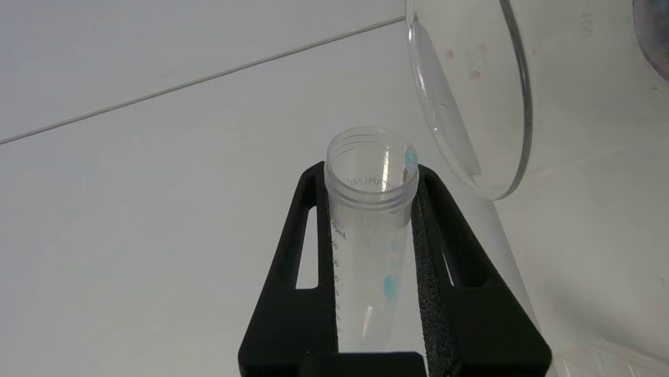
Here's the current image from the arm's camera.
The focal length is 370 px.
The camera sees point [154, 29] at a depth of 420 millimeters.
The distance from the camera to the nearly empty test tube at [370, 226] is 119 millimeters.
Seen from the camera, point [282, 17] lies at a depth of 420 millimeters.
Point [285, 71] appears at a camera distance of 411 millimeters.
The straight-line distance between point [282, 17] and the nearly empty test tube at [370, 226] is 374 millimeters.
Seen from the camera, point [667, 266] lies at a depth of 196 millimeters.
